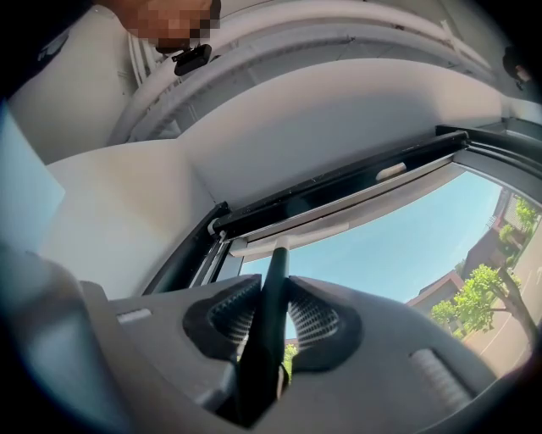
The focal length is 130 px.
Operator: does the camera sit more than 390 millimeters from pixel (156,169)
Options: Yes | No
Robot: No
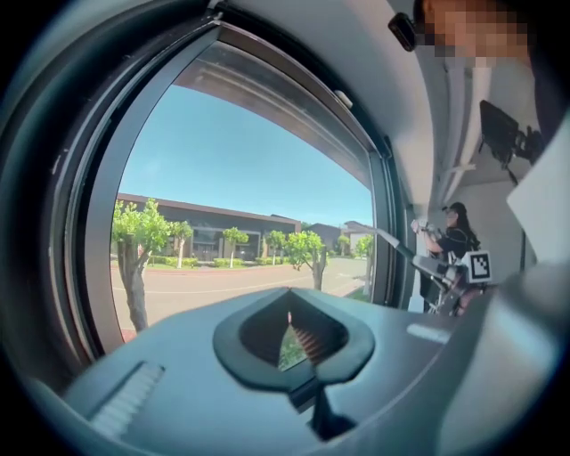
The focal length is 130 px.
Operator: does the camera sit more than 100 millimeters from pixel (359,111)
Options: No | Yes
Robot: Yes
